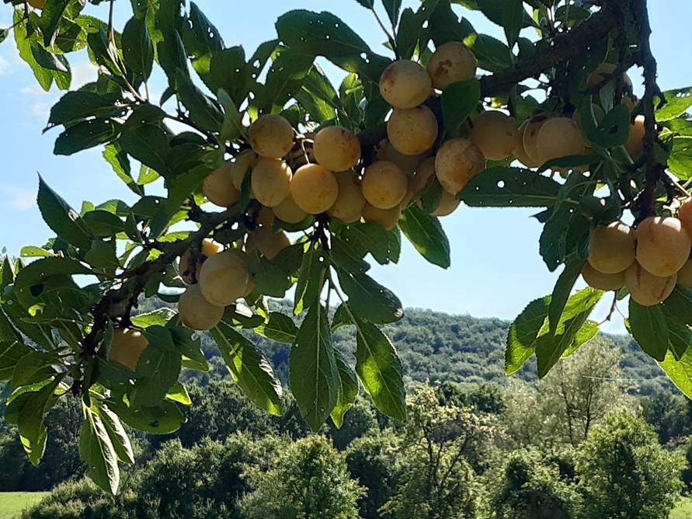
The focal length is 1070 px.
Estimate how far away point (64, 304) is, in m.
0.487
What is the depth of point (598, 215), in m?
0.462
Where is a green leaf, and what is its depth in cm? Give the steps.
Location: (315, 368)
Edge pixels: (313, 301), (315, 430)
Size in pixels = sqrt((315 - 313)^2 + (430 - 301)^2) = 129 px
True size ≈ 5.8 cm
Distance from the camera = focal length * true size / size in pixels = 1070 * 5.8 / 129 = 48.1 cm
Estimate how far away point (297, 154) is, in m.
0.476
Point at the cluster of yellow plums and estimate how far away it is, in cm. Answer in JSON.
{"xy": [663, 250], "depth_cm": 46.0}
